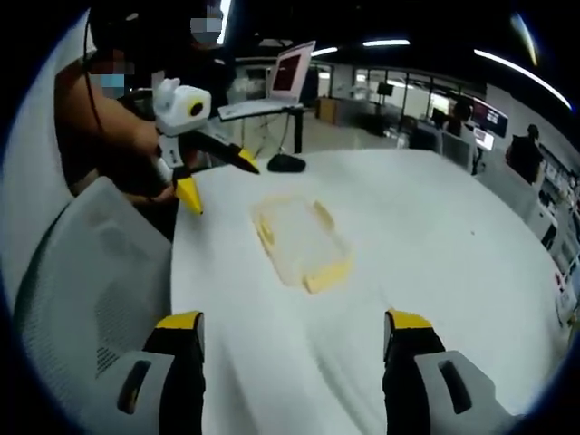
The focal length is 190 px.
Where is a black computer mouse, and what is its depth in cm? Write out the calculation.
Location: (286, 164)
Edges: (267, 163), (305, 163)
Apparent span = 305 - 267 = 38 px
True span ≈ 9.8 cm
Distance from the camera = focal length × true span / apparent span = 190 × 9.8 / 38 = 49.0 cm
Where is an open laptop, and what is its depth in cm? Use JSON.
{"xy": [290, 74], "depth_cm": 54.9}
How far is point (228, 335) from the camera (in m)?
0.177
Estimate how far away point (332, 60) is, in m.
3.980
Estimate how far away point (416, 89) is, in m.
3.469
